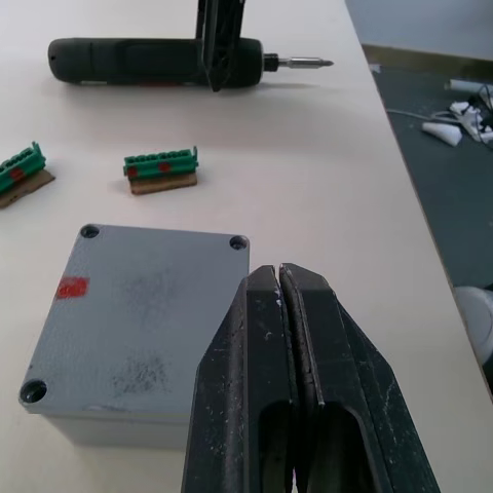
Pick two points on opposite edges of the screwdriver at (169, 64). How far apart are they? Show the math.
Real size ≈ 22.8 cm
Edges: (49, 64), (333, 64)
Apparent size = 333 - 49 = 284 px
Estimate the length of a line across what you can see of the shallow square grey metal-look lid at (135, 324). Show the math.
Real size ≈ 7.2 cm
Edges: (102, 417), (171, 230)
Apparent size = √((171 - 102)² + (417 - 230)²) = 199 px
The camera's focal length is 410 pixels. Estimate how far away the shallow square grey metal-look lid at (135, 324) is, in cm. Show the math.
Depth = focal length × real size / apparent size = 410 × 7.2 / 199 = 14.8 cm
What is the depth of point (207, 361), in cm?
6.6
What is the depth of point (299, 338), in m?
0.067
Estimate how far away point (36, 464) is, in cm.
14.6
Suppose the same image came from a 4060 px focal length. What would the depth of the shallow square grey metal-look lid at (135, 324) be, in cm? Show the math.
Depth = focal length × real size / apparent size = 4060 × 7.2 / 199 = 146.9 cm
